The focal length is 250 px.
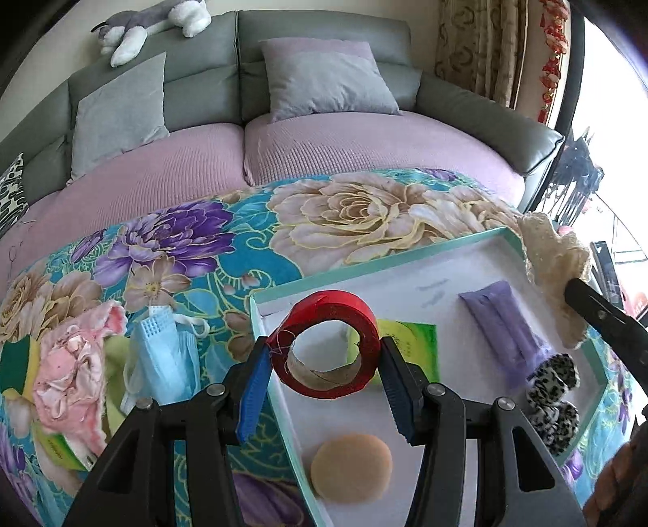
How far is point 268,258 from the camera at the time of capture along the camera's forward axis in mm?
239

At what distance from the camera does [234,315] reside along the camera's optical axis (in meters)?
0.197

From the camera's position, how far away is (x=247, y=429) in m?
0.071

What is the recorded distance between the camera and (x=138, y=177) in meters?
0.379

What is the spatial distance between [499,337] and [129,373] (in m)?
0.290

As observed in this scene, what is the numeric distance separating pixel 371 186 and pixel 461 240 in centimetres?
16.6

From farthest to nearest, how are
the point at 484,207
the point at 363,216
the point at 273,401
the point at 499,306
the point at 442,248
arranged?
the point at 484,207 → the point at 363,216 → the point at 442,248 → the point at 499,306 → the point at 273,401

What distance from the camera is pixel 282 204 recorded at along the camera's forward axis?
0.978 ft

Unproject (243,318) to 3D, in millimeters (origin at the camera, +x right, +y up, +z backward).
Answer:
(-66, -32, -197)

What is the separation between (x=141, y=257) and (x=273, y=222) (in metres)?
0.166

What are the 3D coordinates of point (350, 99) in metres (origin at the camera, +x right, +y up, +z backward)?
(0.080, 0.528, -0.593)

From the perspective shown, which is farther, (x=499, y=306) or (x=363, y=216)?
(x=363, y=216)

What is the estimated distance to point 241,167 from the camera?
45.5cm

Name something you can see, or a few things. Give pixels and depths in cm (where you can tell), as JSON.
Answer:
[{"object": "green-yellow sponge", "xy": [16, 361]}, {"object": "blue face mask", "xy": [166, 357], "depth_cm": 12.5}, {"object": "beige round puff", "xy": [351, 468], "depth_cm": 11.5}, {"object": "red tape roll", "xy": [329, 345], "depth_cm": 18.1}, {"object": "green packet", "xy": [417, 345], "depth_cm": 15.5}, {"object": "leopard scrunchie", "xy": [555, 389]}]

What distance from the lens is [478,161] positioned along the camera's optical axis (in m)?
0.496

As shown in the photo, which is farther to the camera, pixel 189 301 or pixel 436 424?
pixel 189 301

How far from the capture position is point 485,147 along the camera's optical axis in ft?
1.853

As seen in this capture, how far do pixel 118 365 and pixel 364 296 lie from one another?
0.722ft
